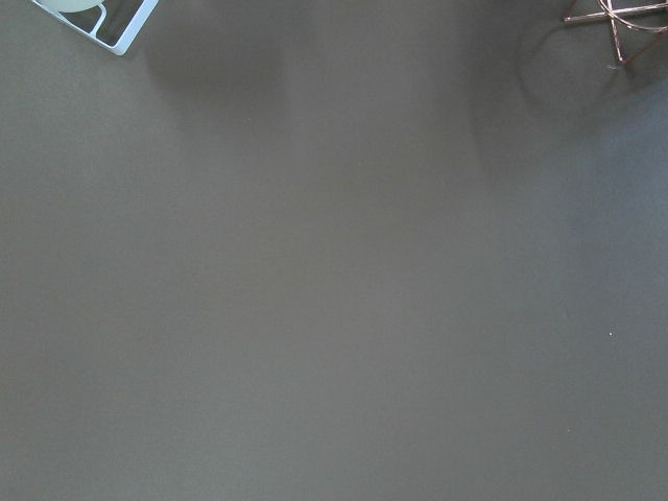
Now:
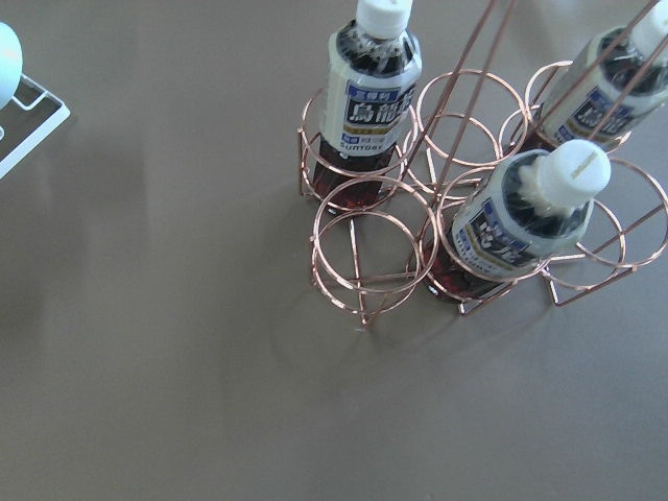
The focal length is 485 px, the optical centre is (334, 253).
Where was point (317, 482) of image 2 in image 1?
[576, 216]
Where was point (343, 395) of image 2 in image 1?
[600, 134]
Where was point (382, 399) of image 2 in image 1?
[641, 137]
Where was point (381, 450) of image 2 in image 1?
[640, 186]
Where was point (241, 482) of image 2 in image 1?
[501, 217]
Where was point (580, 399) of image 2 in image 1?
out of view
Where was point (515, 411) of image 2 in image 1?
out of view
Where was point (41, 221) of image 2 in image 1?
out of view
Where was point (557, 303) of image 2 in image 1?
out of view
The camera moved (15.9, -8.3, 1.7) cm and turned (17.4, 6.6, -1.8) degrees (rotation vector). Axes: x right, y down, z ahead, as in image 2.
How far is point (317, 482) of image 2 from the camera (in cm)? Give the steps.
In image 1: (576, 216)
Lens distortion: small
Corrected for the turn = (576, 216) rotated by (-17.4, -6.6, 1.8) degrees = (513, 370)
Shift in x = 513 - 317 = 196 px
Pixels from centre = 513 - 334 = 179 px
Depth = (focal length * move right - pixels from centre * move ahead) / shift = (485 * 15.9 - 179 * 1.7) / 196 = (7711.5 - 304.3) / 196 = 7407.2 / 196 = 37.8 cm
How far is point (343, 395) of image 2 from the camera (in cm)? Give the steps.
In image 1: (600, 134)
Lens distortion: small
Corrected for the turn = (600, 134) rotated by (-17.4, -6.6, 1.8) degrees = (527, 293)
Shift in x = 527 - 343 = 184 px
Pixels from centre = 527 - 334 = 193 px
Depth = (focal length * move right - pixels from centre * move ahead) / shift = (485 * 15.9 - 193 * 1.7) / 184 = (7711.5 - 328.1) / 184 = 7383.4 / 184 = 40.1 cm
